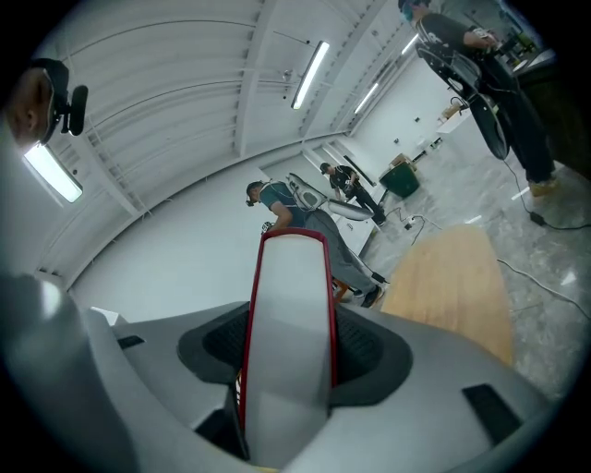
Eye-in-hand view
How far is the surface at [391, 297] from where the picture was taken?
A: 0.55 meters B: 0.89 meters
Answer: A
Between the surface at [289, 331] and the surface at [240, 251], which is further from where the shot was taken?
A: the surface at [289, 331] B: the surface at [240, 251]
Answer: B
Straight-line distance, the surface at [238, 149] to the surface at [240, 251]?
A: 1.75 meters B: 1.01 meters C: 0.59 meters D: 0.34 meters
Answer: A
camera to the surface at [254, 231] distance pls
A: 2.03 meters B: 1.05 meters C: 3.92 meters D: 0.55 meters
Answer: A
